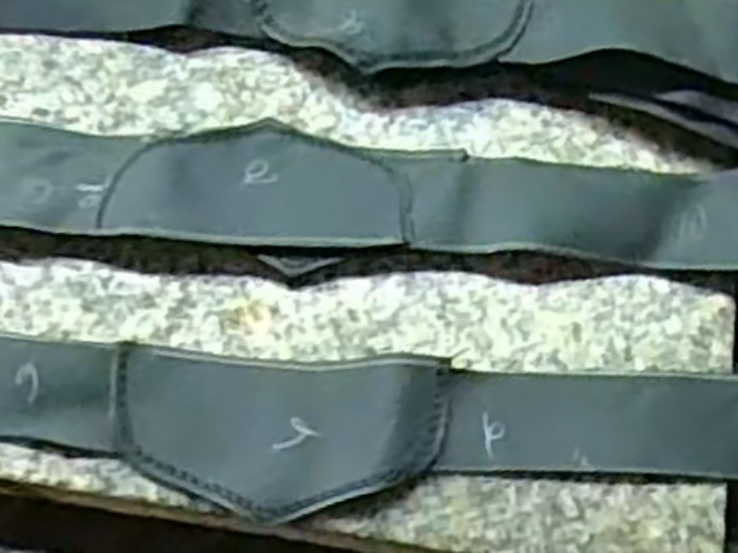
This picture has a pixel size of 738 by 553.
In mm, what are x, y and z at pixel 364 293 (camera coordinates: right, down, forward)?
(-1, 5, 317)

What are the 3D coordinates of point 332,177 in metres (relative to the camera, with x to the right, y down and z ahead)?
(-0.011, -0.030, 0.327)

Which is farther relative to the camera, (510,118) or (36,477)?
(510,118)

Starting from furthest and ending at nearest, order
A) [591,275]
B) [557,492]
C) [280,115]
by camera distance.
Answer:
[280,115], [591,275], [557,492]

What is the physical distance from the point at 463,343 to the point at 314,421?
47mm

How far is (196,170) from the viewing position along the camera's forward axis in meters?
0.332

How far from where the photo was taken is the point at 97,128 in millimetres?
347

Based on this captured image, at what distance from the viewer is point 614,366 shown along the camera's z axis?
0.302 metres

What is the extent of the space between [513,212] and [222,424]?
4.05 inches

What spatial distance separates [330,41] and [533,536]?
0.163m

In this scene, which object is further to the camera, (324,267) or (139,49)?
(139,49)

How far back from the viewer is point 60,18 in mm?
366

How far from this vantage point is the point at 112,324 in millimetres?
317

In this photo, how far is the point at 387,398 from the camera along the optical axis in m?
0.294

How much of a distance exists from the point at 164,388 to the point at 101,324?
0.101 feet

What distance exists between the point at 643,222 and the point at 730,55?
58mm

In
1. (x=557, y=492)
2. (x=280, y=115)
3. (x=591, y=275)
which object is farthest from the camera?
(x=280, y=115)

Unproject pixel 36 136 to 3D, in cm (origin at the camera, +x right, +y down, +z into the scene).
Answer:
(-10.1, -4.3, 34.3)

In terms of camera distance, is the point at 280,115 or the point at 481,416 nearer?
the point at 481,416

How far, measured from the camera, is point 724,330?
304mm

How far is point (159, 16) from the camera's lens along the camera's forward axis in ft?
1.172

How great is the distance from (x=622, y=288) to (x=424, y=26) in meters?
0.104

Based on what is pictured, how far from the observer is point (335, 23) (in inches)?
13.52
